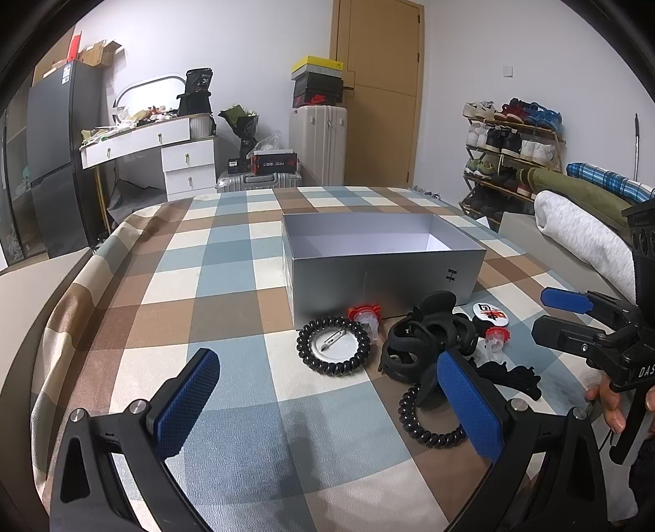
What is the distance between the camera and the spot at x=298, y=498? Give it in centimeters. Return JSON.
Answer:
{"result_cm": 9.0}
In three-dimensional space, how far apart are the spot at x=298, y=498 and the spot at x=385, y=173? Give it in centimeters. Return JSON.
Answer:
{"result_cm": 245.4}
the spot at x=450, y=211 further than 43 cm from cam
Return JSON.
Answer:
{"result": true}
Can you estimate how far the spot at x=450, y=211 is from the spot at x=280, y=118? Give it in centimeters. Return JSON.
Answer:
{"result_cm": 166.5}
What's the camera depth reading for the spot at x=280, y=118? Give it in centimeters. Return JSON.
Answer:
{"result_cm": 171.3}
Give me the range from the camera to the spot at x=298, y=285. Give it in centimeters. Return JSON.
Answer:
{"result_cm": 18.0}
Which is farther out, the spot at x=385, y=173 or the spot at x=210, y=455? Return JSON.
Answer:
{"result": "spot at x=385, y=173"}
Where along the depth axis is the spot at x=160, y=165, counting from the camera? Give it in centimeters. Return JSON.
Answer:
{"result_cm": 159.2}
